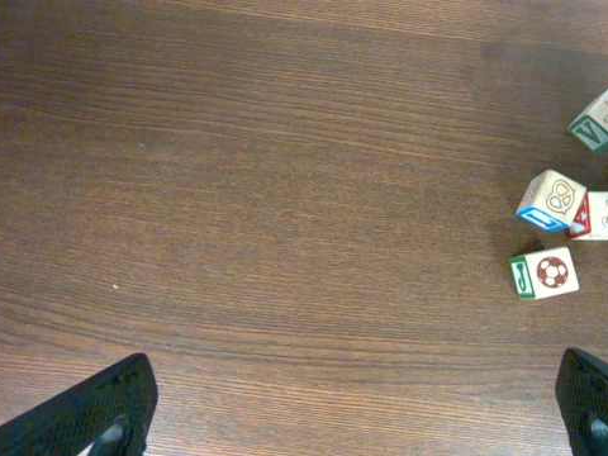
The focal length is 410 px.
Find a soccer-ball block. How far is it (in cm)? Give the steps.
Location: (542, 270)
Endpoints: (515, 280), (573, 267)
Apparent size = sqrt((573 - 515)**2 + (280 - 267)**2) = 59 px
True size ~ 3.9 cm
Distance = focal length * true size / apparent size = 410 * 3.9 / 59 = 27.1 cm
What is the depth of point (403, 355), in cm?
29.3
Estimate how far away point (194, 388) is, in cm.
28.7
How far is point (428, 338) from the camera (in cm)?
29.5
